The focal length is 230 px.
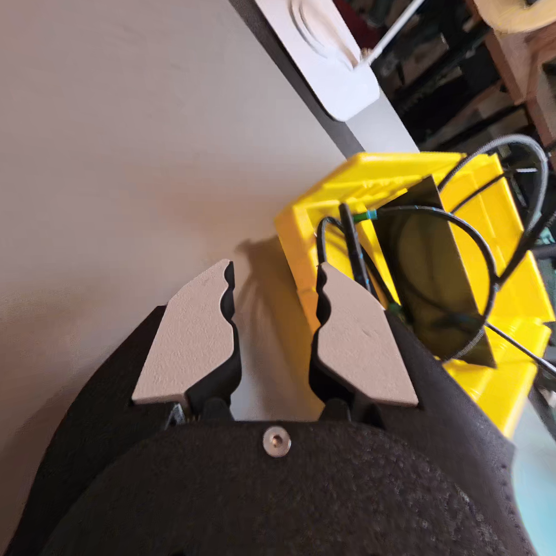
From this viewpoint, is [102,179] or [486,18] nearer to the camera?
[102,179]

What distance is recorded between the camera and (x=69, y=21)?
0.532 feet

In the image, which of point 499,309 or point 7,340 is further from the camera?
point 499,309

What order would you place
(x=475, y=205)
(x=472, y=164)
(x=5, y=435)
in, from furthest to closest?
(x=475, y=205)
(x=472, y=164)
(x=5, y=435)

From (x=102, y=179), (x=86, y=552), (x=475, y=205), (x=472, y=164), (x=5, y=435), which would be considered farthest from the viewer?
(x=475, y=205)

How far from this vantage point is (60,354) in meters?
0.129

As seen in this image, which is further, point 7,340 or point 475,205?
point 475,205

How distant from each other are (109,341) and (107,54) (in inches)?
8.12

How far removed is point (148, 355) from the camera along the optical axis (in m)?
0.071

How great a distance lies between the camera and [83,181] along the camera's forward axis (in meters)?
0.149

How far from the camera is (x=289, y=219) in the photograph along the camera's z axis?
171 millimetres

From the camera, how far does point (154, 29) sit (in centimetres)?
19.4

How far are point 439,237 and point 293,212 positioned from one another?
0.524 ft

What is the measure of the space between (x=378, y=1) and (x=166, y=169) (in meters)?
2.167

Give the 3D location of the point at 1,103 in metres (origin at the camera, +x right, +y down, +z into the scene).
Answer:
(-0.161, -0.101, 0.135)

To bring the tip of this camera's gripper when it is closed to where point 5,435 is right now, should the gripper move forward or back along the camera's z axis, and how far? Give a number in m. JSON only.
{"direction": "back", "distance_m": 0.031}

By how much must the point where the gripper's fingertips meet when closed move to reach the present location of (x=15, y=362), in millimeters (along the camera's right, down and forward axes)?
(-133, 51, -25)

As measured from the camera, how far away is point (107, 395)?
0.061 m

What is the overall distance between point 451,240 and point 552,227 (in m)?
1.706

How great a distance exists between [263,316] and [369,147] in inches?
11.51

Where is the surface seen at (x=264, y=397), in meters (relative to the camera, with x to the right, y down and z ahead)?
(-0.011, 0.095, 0.185)

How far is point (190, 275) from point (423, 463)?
162 millimetres

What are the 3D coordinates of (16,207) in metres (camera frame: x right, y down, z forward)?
(-0.146, -0.040, 0.131)

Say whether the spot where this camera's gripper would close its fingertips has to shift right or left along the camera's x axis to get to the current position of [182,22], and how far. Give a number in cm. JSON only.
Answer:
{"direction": "left", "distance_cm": 8.5}

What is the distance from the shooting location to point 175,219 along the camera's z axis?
0.174 m

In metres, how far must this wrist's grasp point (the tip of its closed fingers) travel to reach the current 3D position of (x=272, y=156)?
0.146

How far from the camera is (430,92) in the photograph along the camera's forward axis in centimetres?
158.4
